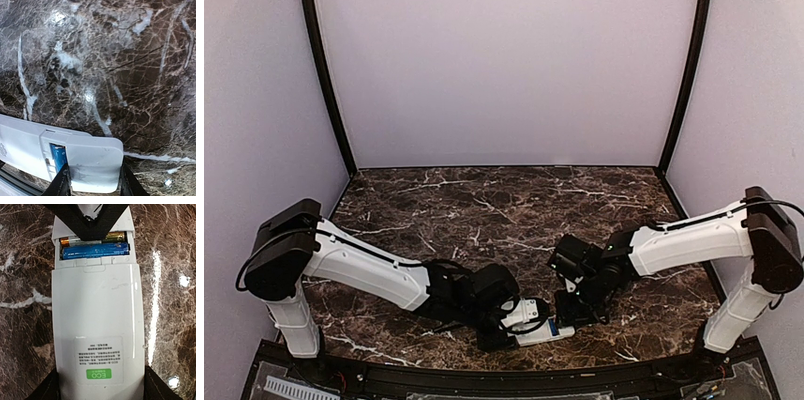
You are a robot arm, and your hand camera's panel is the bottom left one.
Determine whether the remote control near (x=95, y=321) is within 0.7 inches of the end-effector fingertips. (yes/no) no
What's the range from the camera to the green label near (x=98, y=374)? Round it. about 3 inches
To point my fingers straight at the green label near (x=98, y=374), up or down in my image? up
